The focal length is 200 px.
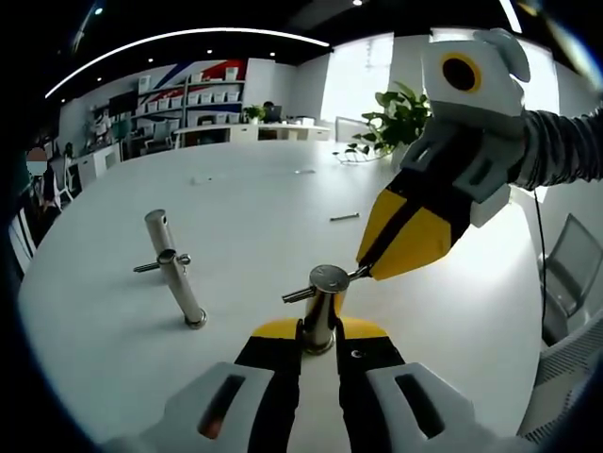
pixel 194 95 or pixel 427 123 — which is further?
pixel 194 95

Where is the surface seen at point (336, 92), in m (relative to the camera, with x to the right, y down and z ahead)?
(0.457, -2.809, 3.336)

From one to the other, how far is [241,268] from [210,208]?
0.480ft

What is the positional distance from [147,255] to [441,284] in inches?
13.29

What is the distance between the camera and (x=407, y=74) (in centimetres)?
185.0

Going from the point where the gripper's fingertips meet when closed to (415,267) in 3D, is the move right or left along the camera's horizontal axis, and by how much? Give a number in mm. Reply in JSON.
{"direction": "right", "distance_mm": 49}

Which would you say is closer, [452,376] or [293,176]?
[452,376]

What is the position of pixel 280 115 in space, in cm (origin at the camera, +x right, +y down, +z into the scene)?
(-64.6, -218.3, 331.6)

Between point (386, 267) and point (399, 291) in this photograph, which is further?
point (399, 291)

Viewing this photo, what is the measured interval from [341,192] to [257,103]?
17.203ft

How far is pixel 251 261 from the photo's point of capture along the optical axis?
19.1 cm

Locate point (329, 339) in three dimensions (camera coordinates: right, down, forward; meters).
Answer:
(0.010, 0.070, 0.115)

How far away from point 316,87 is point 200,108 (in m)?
2.834

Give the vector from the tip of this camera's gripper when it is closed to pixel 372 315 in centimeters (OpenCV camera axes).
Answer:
(4.6, 1.3, 3.7)

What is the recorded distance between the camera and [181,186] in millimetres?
339

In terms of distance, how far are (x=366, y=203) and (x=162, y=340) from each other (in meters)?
0.356

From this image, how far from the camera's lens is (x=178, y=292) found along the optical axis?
0.099m

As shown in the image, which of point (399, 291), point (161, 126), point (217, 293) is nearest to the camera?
point (217, 293)

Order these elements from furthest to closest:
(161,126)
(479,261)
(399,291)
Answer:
(161,126) > (479,261) > (399,291)

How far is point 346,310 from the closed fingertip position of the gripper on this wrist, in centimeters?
4.7

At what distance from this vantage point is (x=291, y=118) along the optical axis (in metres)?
3.628

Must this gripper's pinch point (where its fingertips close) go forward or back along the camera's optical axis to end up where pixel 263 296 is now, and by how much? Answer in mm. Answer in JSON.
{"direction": "forward", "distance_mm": 42}

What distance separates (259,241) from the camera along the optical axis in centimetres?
22.2

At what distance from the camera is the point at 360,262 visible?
0.359ft

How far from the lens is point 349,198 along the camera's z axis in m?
0.367

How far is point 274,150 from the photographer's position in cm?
70.5

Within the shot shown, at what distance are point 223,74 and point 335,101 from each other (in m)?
3.007
